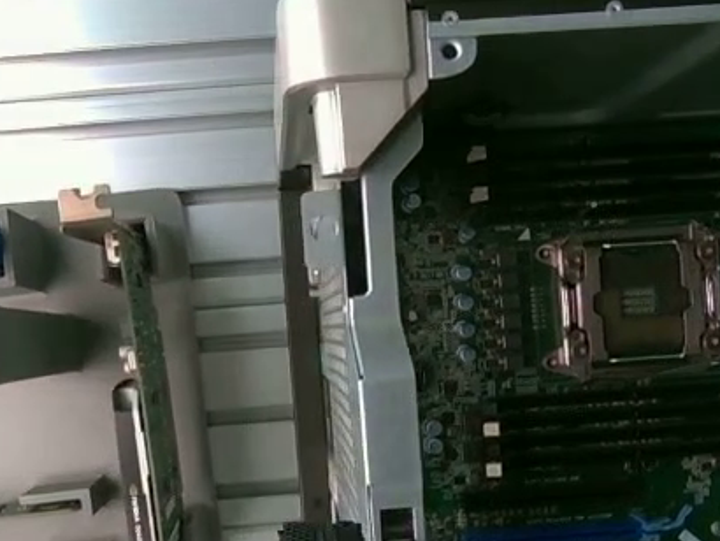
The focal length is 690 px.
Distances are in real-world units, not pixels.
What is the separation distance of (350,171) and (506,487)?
21.3 centimetres

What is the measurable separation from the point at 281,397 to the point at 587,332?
0.160 metres

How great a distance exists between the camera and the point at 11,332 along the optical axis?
0.240 meters

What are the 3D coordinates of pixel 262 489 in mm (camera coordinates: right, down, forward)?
(-52, 117, 359)

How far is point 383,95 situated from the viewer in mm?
213

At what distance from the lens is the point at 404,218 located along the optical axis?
0.362 metres

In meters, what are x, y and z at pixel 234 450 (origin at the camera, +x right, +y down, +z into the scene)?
(-0.067, 0.096, 0.359)

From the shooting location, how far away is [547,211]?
0.370 meters

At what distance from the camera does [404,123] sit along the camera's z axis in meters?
0.225

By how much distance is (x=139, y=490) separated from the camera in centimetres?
27.6

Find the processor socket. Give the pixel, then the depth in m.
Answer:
(640,302), 0.370 m

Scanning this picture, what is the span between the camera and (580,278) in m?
0.367

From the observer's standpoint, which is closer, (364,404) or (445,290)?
(364,404)

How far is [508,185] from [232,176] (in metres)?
0.143

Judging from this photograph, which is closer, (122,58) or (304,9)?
(304,9)

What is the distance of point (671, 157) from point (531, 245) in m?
0.085

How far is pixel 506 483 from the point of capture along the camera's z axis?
35.5cm

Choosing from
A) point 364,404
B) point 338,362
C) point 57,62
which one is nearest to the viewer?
point 364,404
